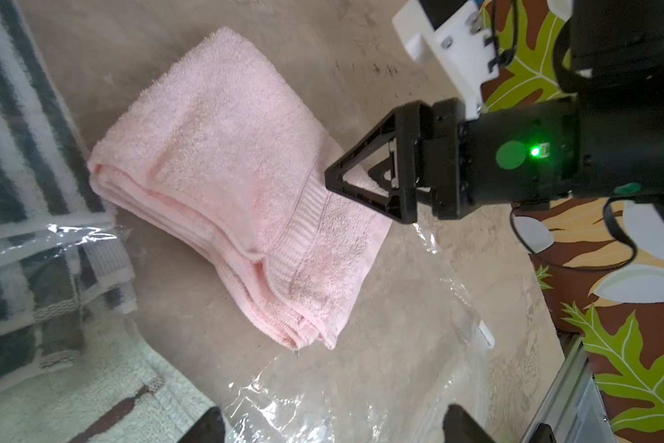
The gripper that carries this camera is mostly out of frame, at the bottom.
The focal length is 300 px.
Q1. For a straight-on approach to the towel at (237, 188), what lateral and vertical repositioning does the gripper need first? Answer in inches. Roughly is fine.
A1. 3 inches to the left, 1 inch up.

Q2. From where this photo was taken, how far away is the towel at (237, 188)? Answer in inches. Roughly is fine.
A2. 8 inches.

